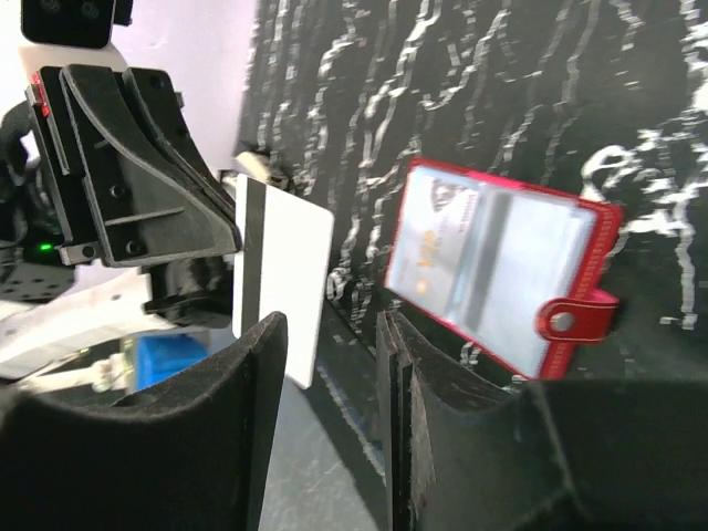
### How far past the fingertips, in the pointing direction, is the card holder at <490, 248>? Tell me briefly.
Still 9.1 cm.

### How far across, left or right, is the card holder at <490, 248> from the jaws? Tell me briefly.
About 9.0 cm to the right.

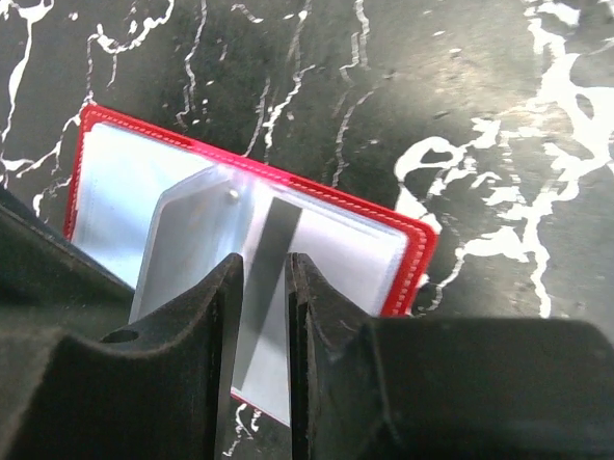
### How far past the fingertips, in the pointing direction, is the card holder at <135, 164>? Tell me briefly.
Still 4.3 cm.

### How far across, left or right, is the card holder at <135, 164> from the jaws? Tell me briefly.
About 5.4 cm to the left.

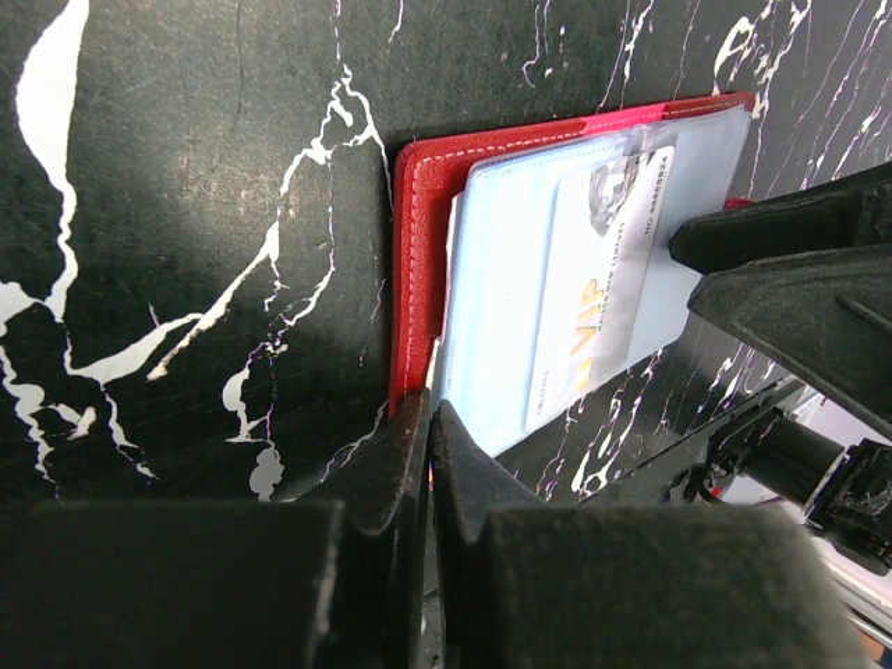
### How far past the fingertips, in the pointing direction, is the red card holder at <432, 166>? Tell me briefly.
Still 1.7 cm.

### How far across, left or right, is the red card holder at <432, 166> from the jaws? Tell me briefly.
About 0.1 cm to the right.

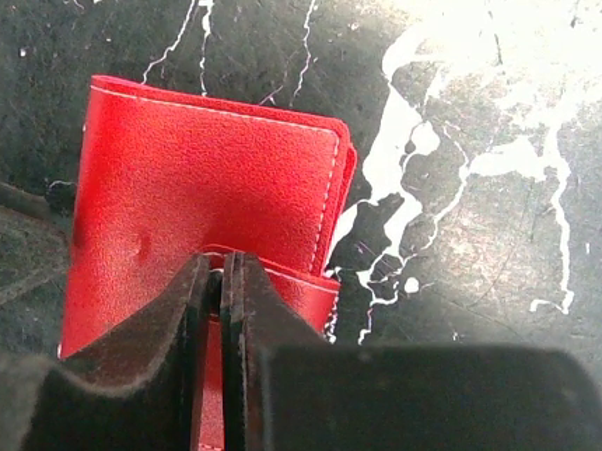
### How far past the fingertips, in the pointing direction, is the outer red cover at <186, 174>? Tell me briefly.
Still 1.8 cm.

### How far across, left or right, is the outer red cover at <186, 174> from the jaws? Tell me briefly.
About 0.8 cm to the left.

